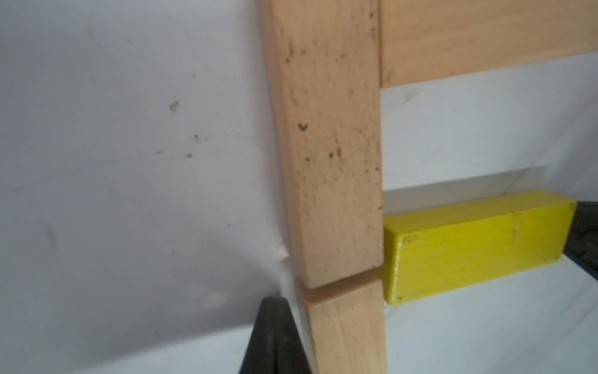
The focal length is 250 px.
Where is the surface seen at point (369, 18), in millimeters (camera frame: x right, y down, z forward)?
(17, -39, 62)

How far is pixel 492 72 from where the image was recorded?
0.10 metres

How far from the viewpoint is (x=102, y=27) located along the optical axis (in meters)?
0.05

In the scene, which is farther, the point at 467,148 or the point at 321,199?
the point at 467,148

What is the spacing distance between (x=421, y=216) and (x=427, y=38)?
0.191ft

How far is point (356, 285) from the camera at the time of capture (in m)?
0.09

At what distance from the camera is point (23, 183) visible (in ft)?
0.19

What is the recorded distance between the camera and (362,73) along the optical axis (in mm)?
65

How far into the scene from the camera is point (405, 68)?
0.07m

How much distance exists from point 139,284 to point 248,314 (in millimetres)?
40

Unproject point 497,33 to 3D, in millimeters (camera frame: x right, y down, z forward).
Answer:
(58, -42, 77)

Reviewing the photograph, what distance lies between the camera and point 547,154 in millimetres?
119

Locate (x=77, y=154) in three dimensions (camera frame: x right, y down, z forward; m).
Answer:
(-0.060, -0.008, 0.060)

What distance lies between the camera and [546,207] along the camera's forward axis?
0.10 m

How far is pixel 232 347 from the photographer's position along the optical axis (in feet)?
0.32

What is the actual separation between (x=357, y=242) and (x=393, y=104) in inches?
1.75

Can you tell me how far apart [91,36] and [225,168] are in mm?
46

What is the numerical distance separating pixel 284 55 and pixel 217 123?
2.7cm

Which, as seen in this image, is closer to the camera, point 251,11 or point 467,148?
point 251,11

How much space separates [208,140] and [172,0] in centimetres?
3.4
